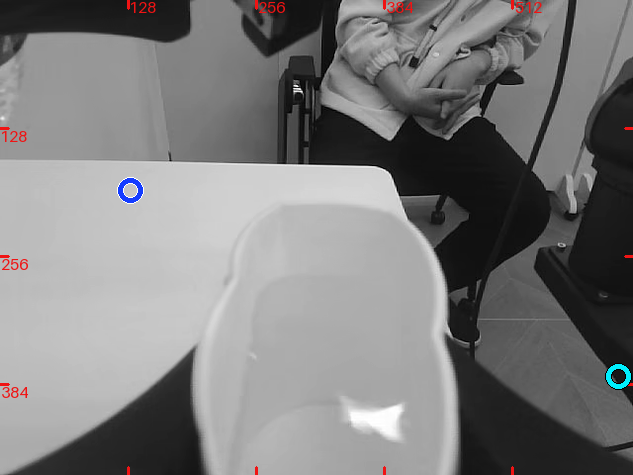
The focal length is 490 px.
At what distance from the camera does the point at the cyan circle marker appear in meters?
Approximately 0.319m.
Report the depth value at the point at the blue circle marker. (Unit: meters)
Approximately 0.591m.
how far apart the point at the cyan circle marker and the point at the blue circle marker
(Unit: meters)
Approximately 0.521m.
